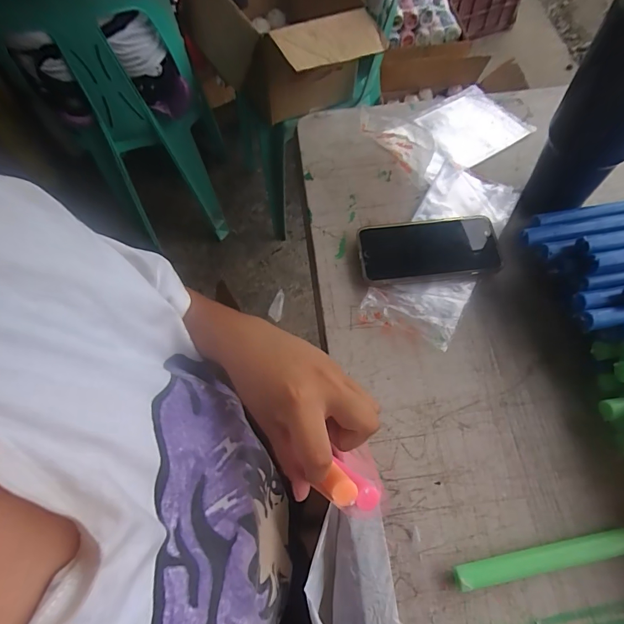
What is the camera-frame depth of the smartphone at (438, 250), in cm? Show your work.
Edge pixels: (358, 257), (498, 245)
Physical size across the line of sight ≈ 16.4 cm
Size in pixels = √((498 - 358)² + (257 - 245)²) = 141 px
Focal length ≈ 390 px
Depth = focal length × physical size / size in pixels = 390 × 16.4 / 141 = 45.4 cm
